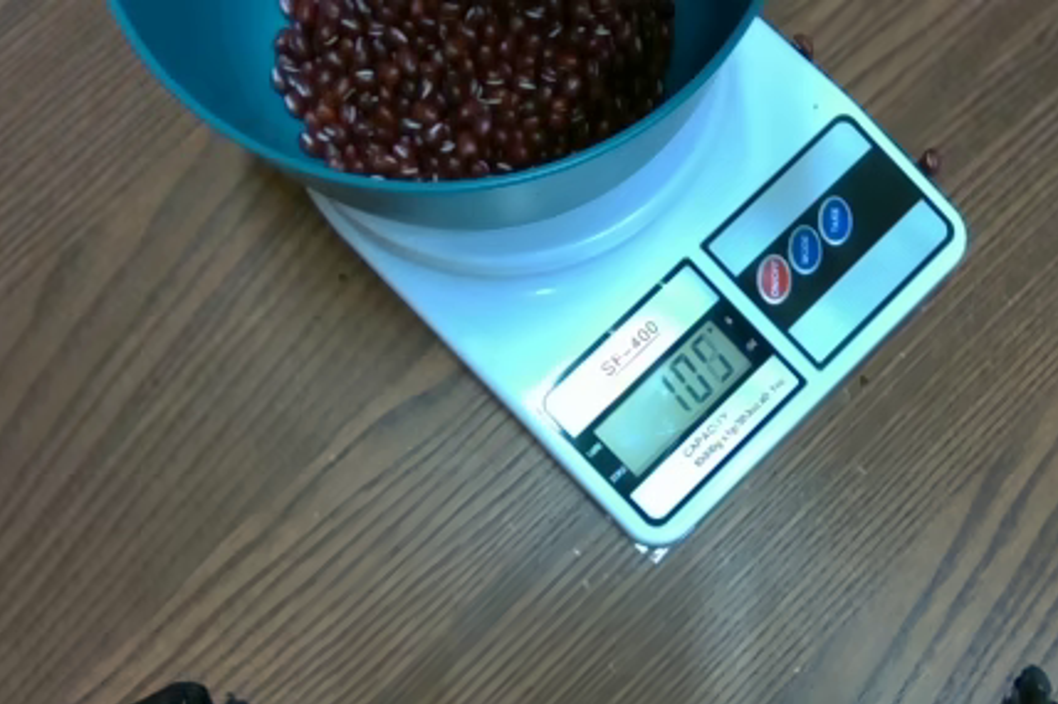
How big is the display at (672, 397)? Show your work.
True size ≈ 5.2 cm
Opposite edges: (613, 453), (732, 342)
Size in the image = √((732 - 613)² + (453 - 342)²) = 163 px
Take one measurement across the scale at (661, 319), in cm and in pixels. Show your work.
True size ≈ 15.0 cm
Opposite edges: (485, 378), (812, 66)
Size in the image = √((812 - 485)² + (378 - 66)²) = 452 px
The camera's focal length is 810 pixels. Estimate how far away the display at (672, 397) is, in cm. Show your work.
Distance from the camera = focal length × true size / size in the image = 810 × 5.2 / 163 = 25.8 cm
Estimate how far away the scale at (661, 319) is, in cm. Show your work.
Distance from the camera = focal length × true size / size in the image = 810 × 15.0 / 452 = 26.9 cm
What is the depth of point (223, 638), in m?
0.259
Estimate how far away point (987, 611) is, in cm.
26.1
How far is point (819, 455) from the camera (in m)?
0.268
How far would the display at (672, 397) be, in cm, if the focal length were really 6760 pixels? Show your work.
Distance from the camera = focal length × true size / size in the image = 6760 × 5.2 / 163 = 215.7 cm
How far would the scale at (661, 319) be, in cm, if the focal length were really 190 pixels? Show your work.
Distance from the camera = focal length × true size / size in the image = 190 × 15.0 / 452 = 6.3 cm
